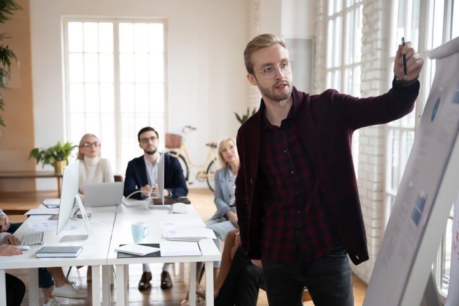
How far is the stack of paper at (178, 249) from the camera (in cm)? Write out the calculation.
Endpoints: (159, 248), (200, 248)
Physical span: about 20.8 cm
Span in pixels = 200 - 159 = 41 px
Focal length: about 450 px
Depth = focal length * physical span / span in pixels = 450 * 20.8 / 41 = 228.3 cm
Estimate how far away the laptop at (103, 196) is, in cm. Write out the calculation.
Endpoints: (83, 195), (123, 193)
Physical span: about 30.1 cm
Span in pixels = sqrt((123 - 83)^2 + (195 - 193)^2) = 40 px
Depth = focal length * physical span / span in pixels = 450 * 30.1 / 40 = 338.6 cm
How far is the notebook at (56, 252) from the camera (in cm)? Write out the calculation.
Endpoints: (36, 251), (81, 251)
Physical span: about 21.9 cm
Span in pixels = 81 - 36 = 45 px
Depth = focal length * physical span / span in pixels = 450 * 21.9 / 45 = 219.0 cm
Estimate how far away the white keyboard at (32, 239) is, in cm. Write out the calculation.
Endpoints: (20, 239), (44, 237)
Physical span: about 12.9 cm
Span in pixels = sqrt((44 - 20)^2 + (239 - 237)^2) = 24 px
Depth = focal length * physical span / span in pixels = 450 * 12.9 / 24 = 241.9 cm
